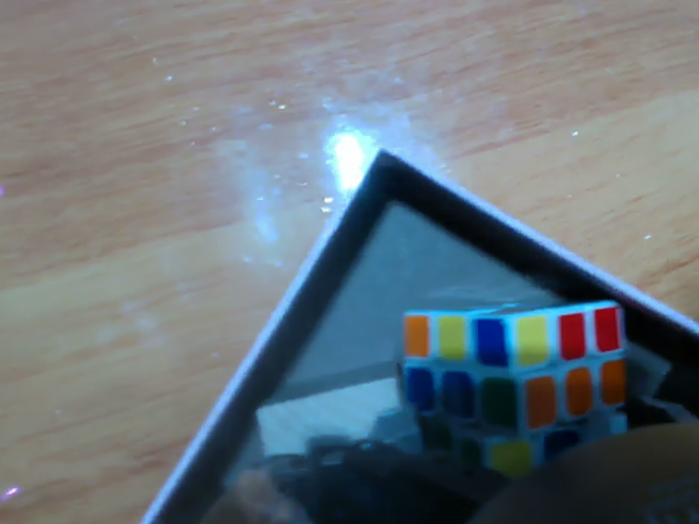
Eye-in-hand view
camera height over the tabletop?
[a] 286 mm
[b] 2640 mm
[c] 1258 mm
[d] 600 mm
a
